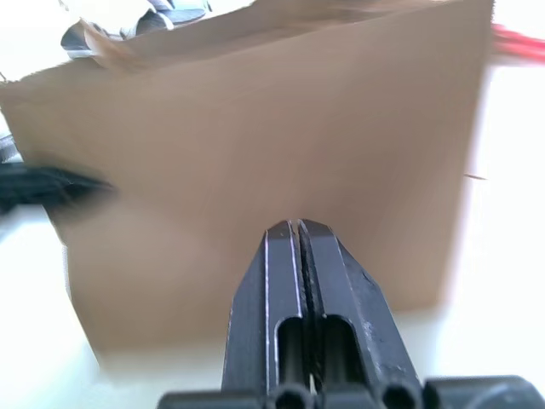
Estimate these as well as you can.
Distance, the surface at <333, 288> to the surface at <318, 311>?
0.5 centimetres
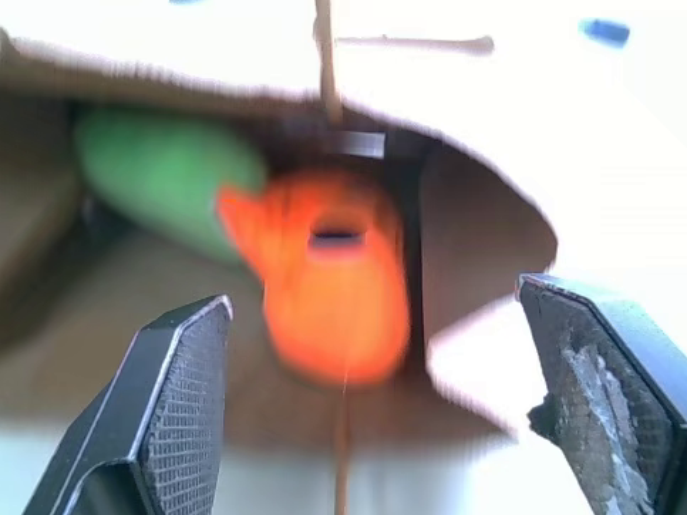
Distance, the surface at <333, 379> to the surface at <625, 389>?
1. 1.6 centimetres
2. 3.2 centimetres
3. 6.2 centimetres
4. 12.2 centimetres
4
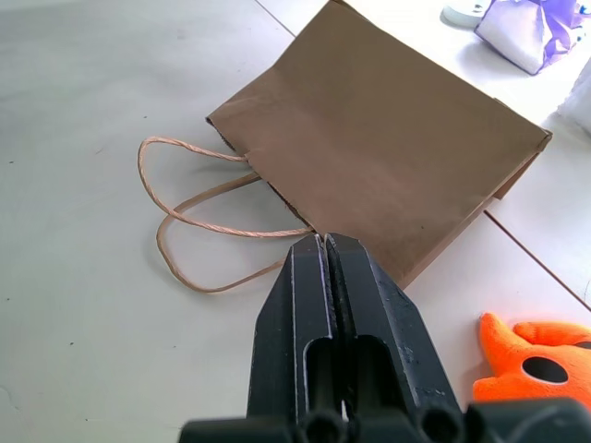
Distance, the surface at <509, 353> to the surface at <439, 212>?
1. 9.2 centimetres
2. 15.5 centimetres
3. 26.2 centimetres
1
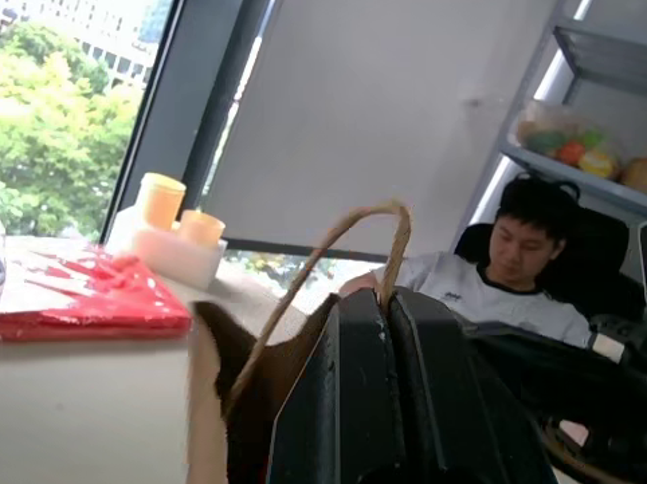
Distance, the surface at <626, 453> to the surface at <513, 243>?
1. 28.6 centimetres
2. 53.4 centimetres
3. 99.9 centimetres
3
